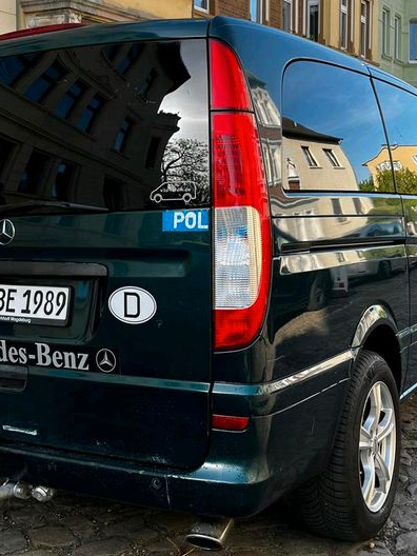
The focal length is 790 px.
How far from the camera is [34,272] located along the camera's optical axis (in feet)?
8.66

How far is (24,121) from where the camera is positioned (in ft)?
8.77

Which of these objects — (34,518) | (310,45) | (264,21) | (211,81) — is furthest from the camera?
(264,21)

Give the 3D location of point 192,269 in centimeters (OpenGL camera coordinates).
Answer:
(-5, 3, -239)

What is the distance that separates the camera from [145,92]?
2470mm

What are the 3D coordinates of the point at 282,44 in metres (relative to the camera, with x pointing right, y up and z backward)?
(0.26, 0.81, -2.68)

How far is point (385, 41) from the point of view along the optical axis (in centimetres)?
2931

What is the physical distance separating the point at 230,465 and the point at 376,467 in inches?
41.9

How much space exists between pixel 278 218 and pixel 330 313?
51 cm

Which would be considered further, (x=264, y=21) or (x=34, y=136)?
(x=264, y=21)

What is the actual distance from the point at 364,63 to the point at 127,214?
1.65 metres

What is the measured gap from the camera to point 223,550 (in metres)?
3.21

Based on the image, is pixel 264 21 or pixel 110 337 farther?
pixel 264 21

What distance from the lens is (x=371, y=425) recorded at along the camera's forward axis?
324 centimetres

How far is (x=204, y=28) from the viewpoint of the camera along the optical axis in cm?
242

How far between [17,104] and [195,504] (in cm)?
145

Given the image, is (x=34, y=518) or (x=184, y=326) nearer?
(x=184, y=326)

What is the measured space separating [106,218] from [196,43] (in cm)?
62

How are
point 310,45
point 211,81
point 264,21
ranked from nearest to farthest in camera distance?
point 211,81, point 310,45, point 264,21

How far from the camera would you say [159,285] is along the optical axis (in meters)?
2.44

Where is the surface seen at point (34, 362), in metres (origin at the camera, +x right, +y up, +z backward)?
(-0.59, -0.28, -2.69)

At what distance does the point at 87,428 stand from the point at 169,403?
1.08 feet

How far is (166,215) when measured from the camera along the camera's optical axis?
2.40 metres
